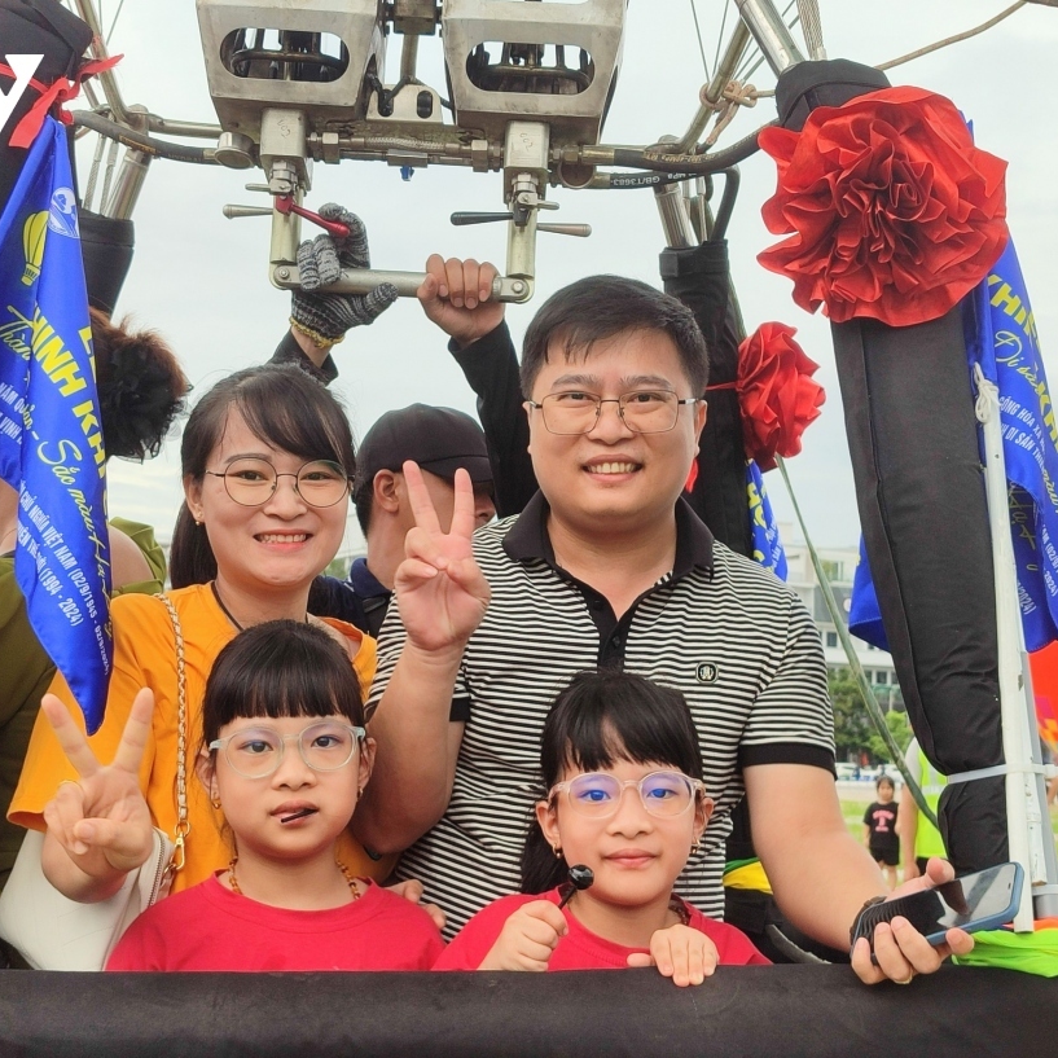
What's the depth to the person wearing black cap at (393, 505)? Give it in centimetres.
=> About 259.2 cm from the camera.
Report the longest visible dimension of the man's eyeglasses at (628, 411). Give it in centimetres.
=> About 14.2 cm, I think.
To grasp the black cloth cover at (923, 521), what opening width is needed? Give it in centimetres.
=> About 9.6 cm across.
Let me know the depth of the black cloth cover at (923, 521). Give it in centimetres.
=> 173.0 cm from the camera.
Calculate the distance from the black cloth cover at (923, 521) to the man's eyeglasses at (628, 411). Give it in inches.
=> 10.4 in or so.
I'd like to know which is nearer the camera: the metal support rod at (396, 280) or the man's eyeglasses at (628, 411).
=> Going with the man's eyeglasses.
